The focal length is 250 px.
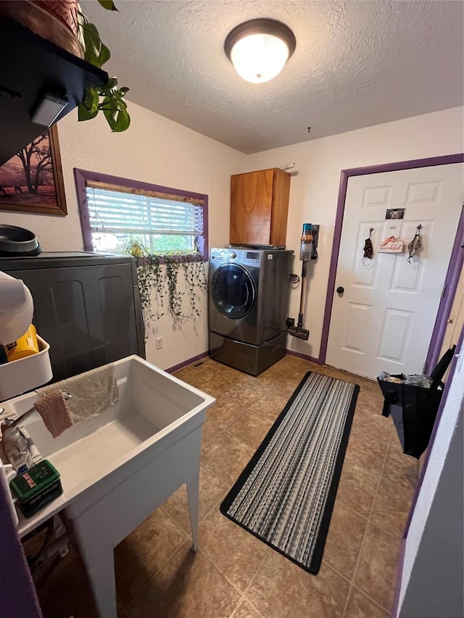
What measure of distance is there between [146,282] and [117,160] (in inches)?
38.0

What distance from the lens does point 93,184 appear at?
1.80 metres

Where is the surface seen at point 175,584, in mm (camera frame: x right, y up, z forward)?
(-241, -1180, 1059)

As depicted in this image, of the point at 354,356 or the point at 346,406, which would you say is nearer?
the point at 346,406

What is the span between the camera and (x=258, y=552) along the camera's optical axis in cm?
118

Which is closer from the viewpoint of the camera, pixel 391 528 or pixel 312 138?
pixel 391 528

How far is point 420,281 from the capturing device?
2.21 meters

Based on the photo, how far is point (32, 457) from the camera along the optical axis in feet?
2.08

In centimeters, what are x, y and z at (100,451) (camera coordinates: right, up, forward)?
(-56, -60, 105)

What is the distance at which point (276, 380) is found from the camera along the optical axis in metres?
2.63

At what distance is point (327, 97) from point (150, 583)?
9.80 ft

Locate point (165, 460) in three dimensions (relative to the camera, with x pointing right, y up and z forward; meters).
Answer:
(-0.23, -0.52, 0.84)

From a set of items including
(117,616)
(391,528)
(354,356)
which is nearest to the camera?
(117,616)

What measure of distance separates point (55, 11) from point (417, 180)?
2.63 metres

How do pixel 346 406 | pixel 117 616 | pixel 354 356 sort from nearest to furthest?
pixel 117 616 → pixel 346 406 → pixel 354 356

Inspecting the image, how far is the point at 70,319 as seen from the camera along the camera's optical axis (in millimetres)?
1160

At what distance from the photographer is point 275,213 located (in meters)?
2.63

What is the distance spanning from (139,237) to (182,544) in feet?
7.00

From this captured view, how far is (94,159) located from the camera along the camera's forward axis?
70.2 inches

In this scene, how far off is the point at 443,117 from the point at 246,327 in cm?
235

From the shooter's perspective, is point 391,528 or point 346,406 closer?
point 391,528

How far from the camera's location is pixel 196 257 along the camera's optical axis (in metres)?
2.64

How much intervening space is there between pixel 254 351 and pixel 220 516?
1.48 metres
